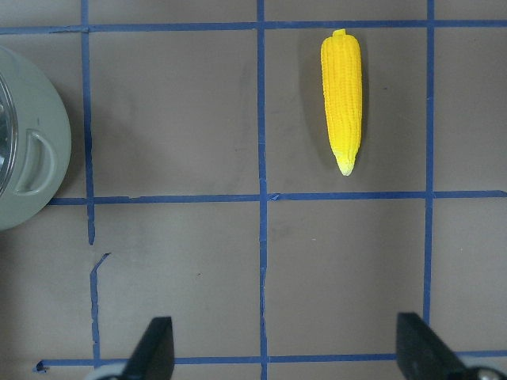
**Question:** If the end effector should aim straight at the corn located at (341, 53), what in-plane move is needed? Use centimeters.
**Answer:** 9.5 right and 20.1 up

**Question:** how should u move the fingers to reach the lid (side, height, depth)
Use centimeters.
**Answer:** 26.8 left, 11.4 up and 22.7 forward

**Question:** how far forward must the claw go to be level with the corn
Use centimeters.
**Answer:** 33.5

